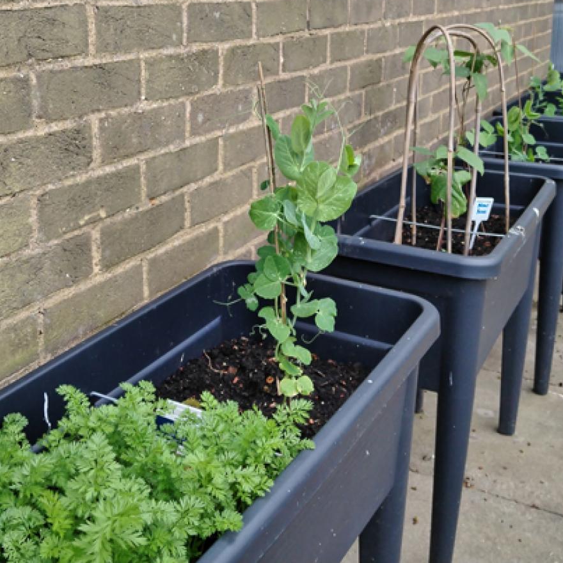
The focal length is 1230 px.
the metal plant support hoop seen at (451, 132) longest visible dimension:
0.38 m.
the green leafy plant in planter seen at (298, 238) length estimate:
0.40 m.
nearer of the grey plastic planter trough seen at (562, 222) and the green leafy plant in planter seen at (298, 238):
The green leafy plant in planter.
